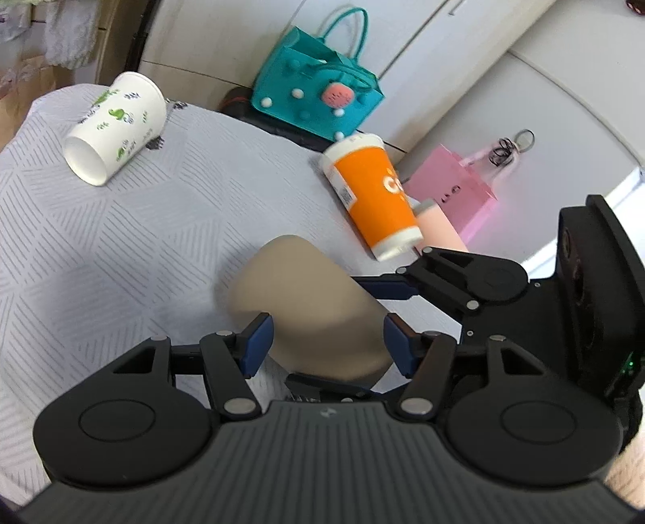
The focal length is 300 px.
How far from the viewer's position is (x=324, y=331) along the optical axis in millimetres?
155

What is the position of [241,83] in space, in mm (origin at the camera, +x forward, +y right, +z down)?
(775, -250, -493)

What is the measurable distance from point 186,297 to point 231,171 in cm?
14.8

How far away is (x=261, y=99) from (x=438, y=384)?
0.751 meters

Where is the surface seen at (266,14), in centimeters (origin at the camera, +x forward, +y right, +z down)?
(60.8, -15.8, -62.1)

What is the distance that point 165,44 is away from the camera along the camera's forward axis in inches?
23.15

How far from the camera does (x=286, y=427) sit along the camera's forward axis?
0.051 metres

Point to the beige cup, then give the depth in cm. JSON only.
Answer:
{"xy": [306, 306], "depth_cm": 15.9}

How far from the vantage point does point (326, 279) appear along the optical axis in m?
0.167

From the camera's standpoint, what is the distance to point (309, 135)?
0.782 meters

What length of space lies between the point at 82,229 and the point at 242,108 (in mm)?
634

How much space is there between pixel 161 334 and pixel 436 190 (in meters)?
0.972

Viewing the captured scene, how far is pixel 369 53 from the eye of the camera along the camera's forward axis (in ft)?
2.555

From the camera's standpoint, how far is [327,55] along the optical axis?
69.1 cm

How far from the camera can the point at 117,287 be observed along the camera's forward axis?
16.7 centimetres

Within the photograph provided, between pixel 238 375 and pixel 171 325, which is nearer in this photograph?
pixel 238 375

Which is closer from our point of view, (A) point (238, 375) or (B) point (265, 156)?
(A) point (238, 375)

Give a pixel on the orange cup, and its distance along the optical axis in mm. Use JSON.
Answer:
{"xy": [373, 193], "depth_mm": 324}

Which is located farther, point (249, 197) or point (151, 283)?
point (249, 197)
